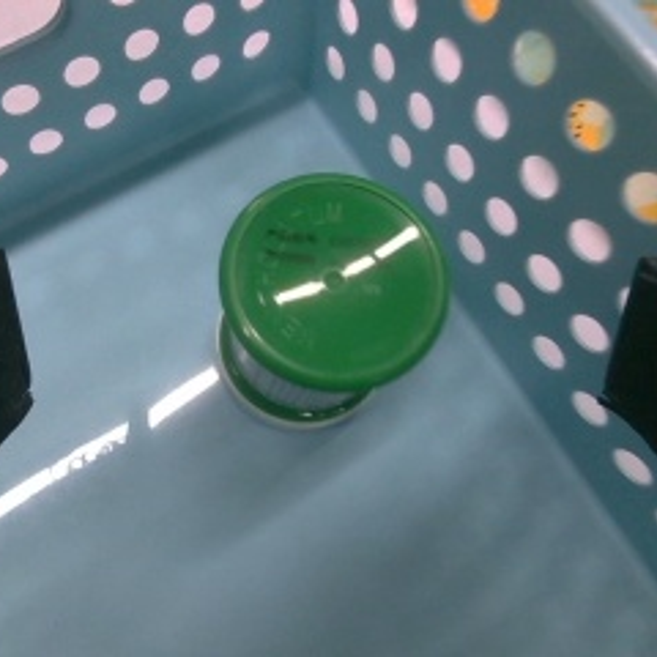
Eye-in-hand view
the little green-capped jar width = 3.9 centimetres
viewer distance to the light blue perforated basket = 13.1 centimetres
